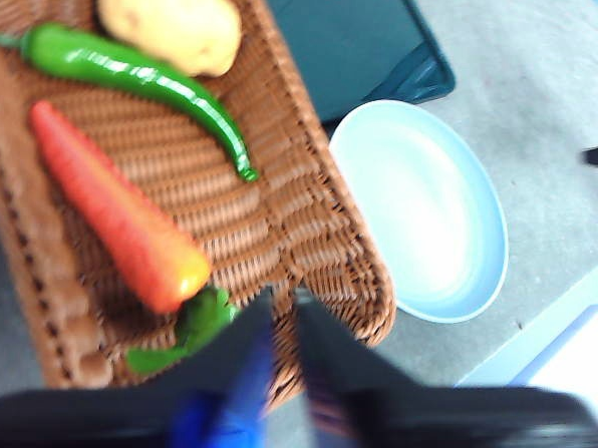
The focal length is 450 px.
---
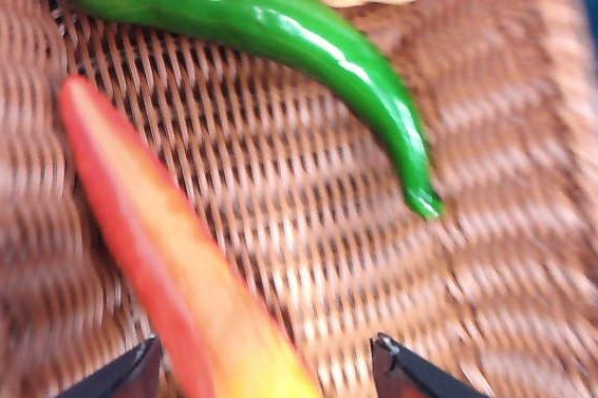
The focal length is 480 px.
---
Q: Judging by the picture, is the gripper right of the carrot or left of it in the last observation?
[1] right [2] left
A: [1] right
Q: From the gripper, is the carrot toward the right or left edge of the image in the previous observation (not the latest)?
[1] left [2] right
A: [1] left
